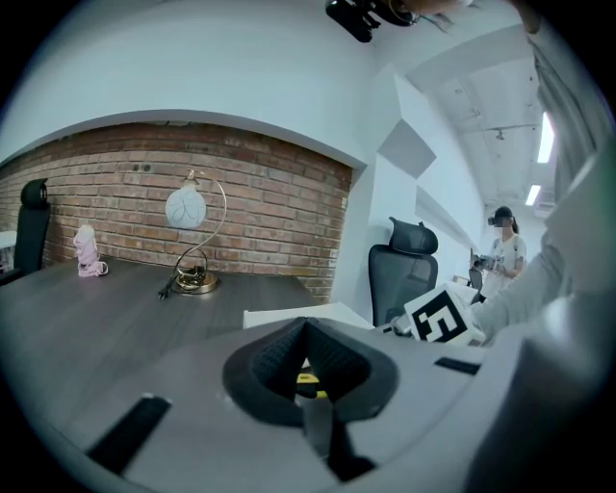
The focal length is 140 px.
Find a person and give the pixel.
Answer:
(501, 246)

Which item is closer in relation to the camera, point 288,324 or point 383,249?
point 288,324

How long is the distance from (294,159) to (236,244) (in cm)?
50.6

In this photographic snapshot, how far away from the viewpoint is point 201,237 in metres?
0.567

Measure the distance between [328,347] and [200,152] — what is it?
80.6 centimetres

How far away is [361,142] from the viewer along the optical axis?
2.137 ft

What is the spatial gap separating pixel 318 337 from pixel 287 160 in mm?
761

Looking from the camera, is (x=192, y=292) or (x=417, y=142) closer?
(x=192, y=292)

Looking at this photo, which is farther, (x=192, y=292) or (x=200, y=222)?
(x=200, y=222)

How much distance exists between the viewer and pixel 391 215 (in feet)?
2.344

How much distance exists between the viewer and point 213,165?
53.4 centimetres

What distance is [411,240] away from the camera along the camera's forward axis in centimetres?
61.9

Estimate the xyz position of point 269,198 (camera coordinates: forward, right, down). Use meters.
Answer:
(0.660, -0.174, -0.227)

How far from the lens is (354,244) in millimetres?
738

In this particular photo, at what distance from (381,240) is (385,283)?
241 mm

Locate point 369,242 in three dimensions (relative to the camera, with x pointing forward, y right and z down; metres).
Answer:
(0.679, 0.307, -0.021)

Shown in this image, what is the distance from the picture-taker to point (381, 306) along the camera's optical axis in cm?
55.7

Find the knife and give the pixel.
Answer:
(306, 378)

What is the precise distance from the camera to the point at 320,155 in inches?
28.28
